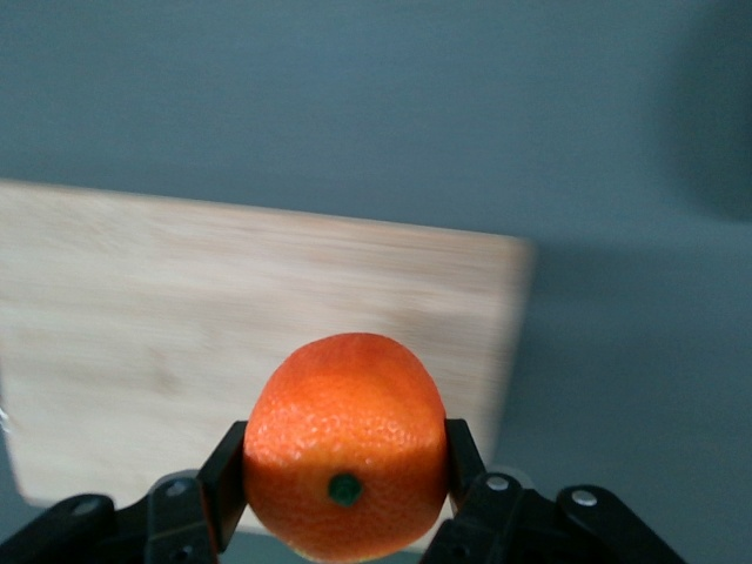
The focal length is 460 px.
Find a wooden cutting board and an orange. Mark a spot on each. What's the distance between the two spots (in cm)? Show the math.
Wooden cutting board: pixel (153, 311), depth ≈ 28.6 cm
Orange: pixel (346, 441), depth ≈ 12.1 cm
Difference across the image ≈ 13.6 cm
Depth difference = 28.6 − 12.1 = 16.5 cm
Distance = √(difference across the image² + depth difference²) = √(13.6² + 16.5²) = 21.4 cm
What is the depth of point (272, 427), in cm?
12.7
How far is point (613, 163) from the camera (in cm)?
25.0
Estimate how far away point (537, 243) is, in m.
0.268
